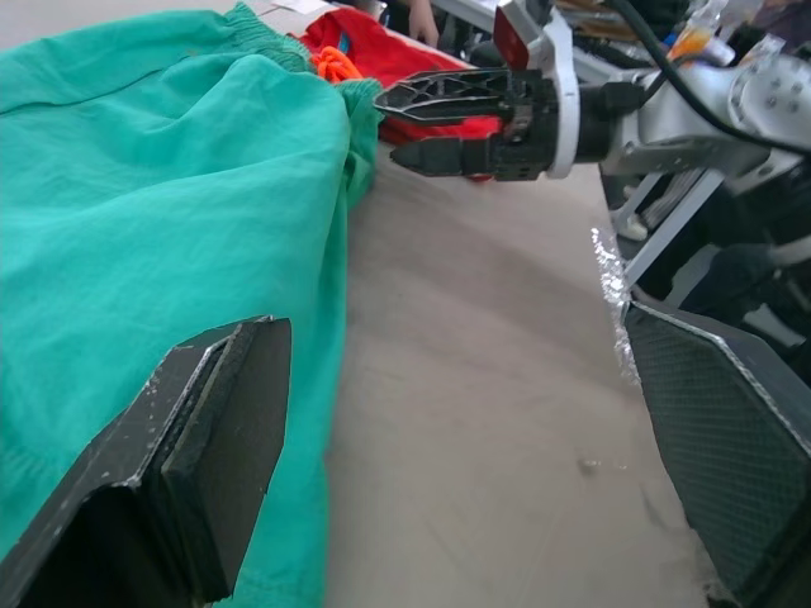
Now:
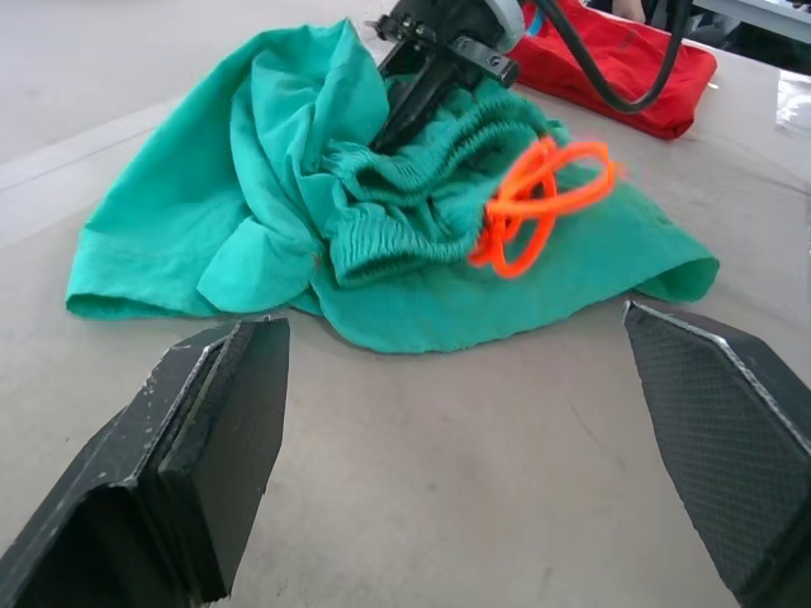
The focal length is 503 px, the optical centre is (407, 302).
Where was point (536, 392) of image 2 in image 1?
[377, 529]
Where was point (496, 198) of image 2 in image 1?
moved
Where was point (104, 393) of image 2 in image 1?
out of view
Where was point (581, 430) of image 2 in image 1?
[428, 568]
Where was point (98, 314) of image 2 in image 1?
out of view
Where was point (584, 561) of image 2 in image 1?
out of view
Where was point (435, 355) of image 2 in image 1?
hidden
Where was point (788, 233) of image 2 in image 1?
[585, 282]
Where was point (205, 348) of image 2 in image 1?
on the gripper
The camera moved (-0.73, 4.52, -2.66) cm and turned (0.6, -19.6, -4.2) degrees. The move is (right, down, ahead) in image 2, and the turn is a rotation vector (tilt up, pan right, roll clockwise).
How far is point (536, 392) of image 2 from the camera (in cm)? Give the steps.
Match in image 1: (377, 529)
Lens distortion: small
With the camera's turn undone = (377, 529) rotated by (-0.6, 19.6, 4.2) degrees = (535, 547)
Parallax in y = 547 - 392 = 155 px
Pixels from centre = 547 - 302 = 245 px
Depth = (focal length · move down - pixels from centre · move ahead) / parallax = (503 · 4.52 - 245 · (-2.66)) / 155 = (2273.56 - (-651.7)) / 155 = 2925.26 / 155 = 18.9 cm
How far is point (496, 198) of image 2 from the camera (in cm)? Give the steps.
Match in image 1: it moved, so can't triangulate
Depth ≈ 19.4 cm
